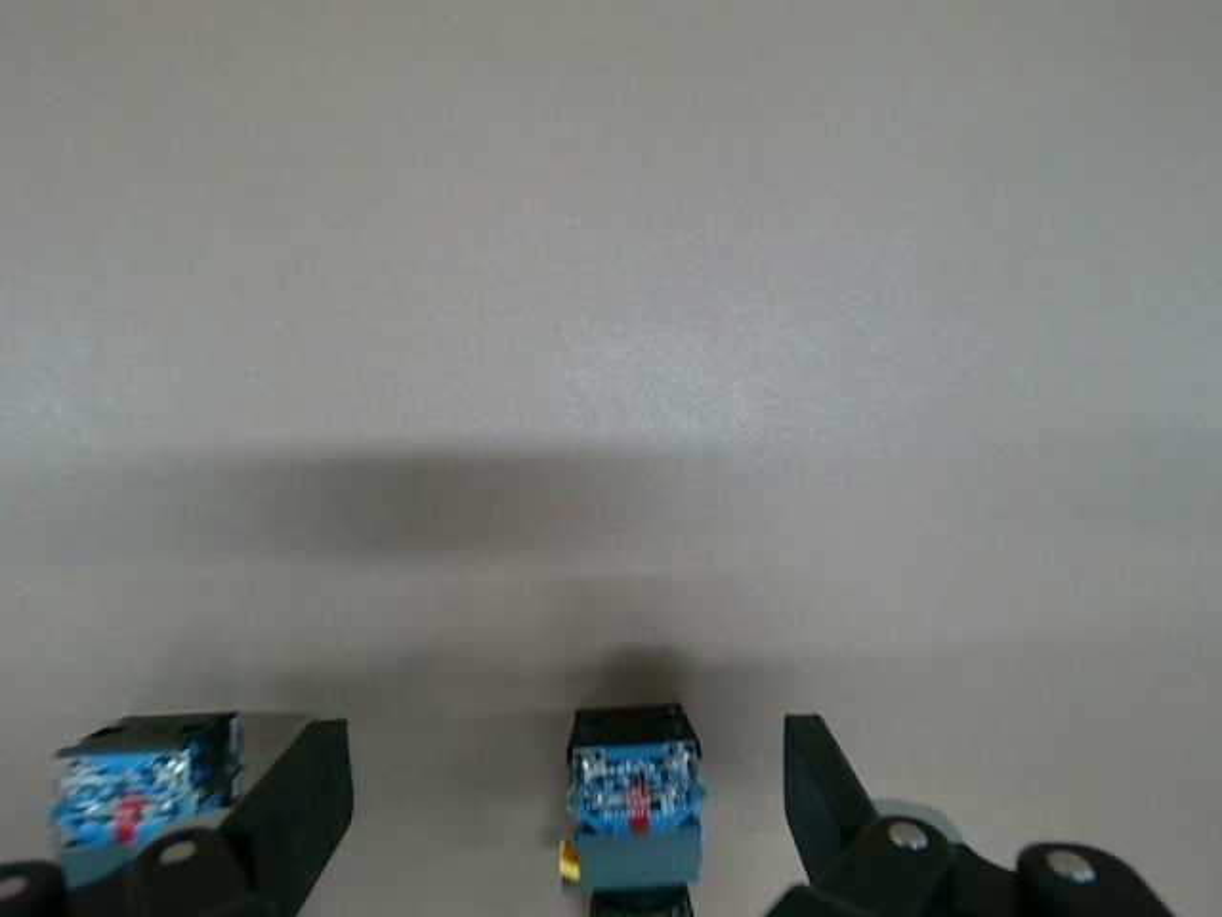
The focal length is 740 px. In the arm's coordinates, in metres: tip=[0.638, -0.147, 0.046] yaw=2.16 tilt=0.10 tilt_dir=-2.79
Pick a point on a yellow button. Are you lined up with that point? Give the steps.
Yellow button: at (569, 862)
Going straight down, the gripper lands at: (572, 664)
Error right in the image ≈ -0.001 m
Error up in the image ≈ -0.050 m
Image right, in the arm's axes = (cos(yaw), sin(yaw)) = (cos(2.16), sin(2.16)) = (-0.556, 0.831)
Image up, in the arm's axes = (-sin(yaw), cos(yaw)) = (-0.831, -0.556)
Move = error right · image right + error up · image up = -0.001 · (-0.556, 0.831) + (-0.050) · (-0.831, -0.556) = (0.042, 0.027) m
Target = tip + move = (0.638, -0.147) + (0.042, 0.027) = (0.680, -0.120) m
Distance to move = √(0.042² + 0.027²) = 0.050 m
Lined up (within 0.02 m)? 0.050 ≥ 0.02, so no
